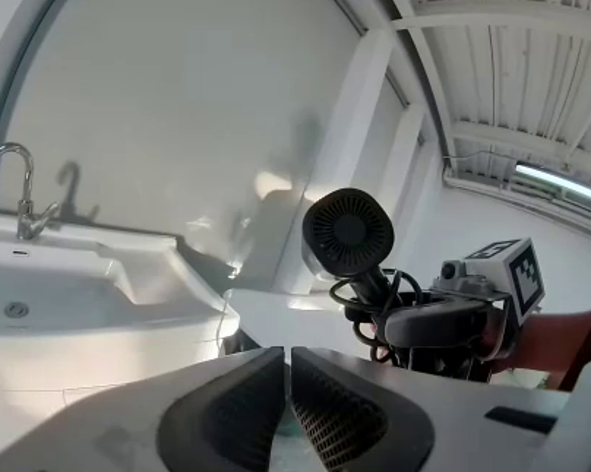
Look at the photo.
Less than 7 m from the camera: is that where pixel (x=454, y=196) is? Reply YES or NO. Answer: YES.
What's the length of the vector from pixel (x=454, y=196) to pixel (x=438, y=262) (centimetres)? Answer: 112.1 cm.
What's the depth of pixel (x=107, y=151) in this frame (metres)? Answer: 0.603 m.
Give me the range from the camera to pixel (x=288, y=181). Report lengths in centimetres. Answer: 130.1 cm.
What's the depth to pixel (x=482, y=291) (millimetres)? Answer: 165 mm.
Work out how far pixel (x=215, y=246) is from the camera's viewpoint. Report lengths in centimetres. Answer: 107.4 cm.
